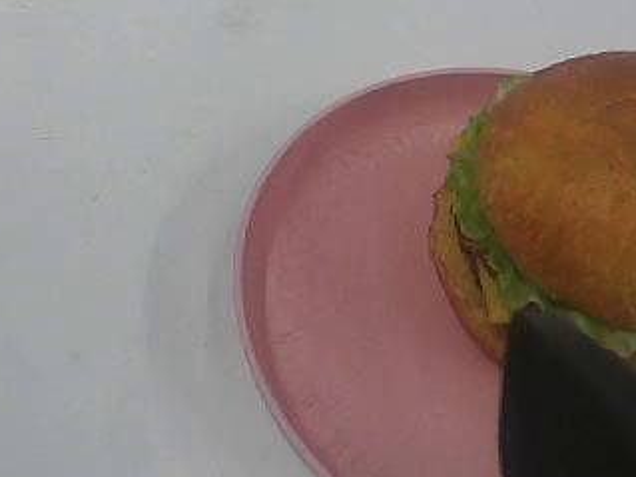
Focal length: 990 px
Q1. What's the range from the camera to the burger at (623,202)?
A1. ~326 millimeters

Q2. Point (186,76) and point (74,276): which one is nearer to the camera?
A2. Point (74,276)

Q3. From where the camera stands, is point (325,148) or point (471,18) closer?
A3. Point (325,148)

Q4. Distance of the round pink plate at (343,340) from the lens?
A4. ~394 millimeters

